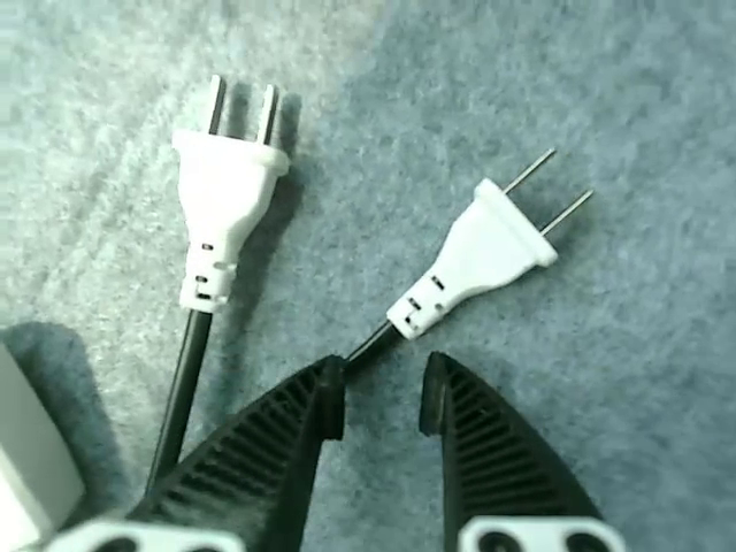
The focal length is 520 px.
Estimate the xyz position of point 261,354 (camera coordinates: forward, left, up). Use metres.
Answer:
(0.134, 0.031, -0.020)

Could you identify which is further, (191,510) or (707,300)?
(707,300)

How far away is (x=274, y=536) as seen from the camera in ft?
0.263

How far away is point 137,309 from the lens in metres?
0.135

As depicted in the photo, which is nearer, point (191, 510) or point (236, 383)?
point (191, 510)

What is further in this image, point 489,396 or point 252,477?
point 489,396

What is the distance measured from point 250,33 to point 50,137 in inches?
2.30

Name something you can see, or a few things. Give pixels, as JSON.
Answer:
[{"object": "thick cord", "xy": [224, 190]}, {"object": "thin cord", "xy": [372, 347]}]

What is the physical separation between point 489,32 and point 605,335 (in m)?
0.081

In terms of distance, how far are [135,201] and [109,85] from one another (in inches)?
1.19

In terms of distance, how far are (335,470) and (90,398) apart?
0.219 feet

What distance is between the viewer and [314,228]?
0.436ft

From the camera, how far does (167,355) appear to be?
0.441 ft

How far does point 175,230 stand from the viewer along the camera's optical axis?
0.134m

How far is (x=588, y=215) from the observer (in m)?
0.130

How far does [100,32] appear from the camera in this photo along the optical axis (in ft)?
0.436

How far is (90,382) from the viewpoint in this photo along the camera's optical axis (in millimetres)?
136

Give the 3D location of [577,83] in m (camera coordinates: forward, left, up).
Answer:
(0.129, -0.048, 0.048)
